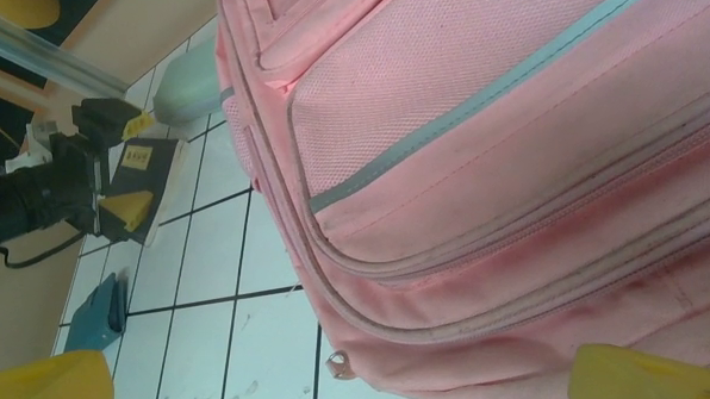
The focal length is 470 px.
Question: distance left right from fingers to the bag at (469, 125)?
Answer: 0.055 m right, approximately.

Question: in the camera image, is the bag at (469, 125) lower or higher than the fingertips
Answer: The bag at (469, 125) is higher in the camera image.

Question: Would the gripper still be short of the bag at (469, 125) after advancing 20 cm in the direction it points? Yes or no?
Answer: no

